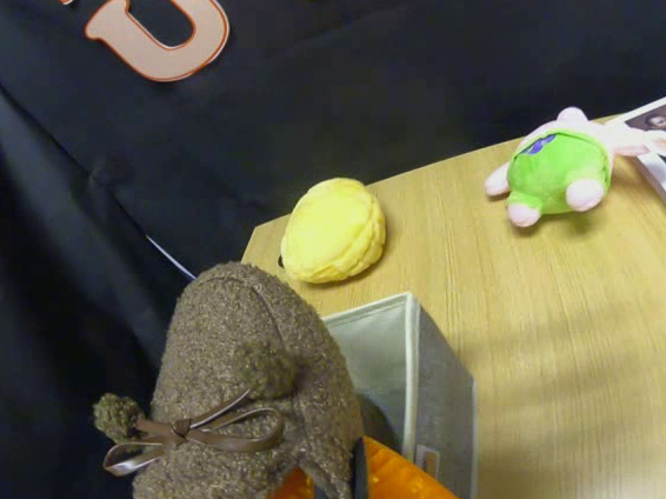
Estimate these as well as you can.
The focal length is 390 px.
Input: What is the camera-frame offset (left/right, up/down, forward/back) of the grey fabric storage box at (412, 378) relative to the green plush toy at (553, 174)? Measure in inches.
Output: left: 7.2, then down: 7.6, then back: 5.5
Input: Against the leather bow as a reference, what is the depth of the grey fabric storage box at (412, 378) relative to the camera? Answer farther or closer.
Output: farther
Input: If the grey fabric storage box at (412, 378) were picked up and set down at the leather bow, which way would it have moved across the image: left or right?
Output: left
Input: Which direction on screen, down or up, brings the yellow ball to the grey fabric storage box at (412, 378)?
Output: down
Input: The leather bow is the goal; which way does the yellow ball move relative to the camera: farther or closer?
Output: closer
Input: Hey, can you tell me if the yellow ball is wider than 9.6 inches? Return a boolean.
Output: False
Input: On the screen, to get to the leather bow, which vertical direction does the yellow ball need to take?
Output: down
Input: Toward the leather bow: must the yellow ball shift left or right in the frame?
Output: left
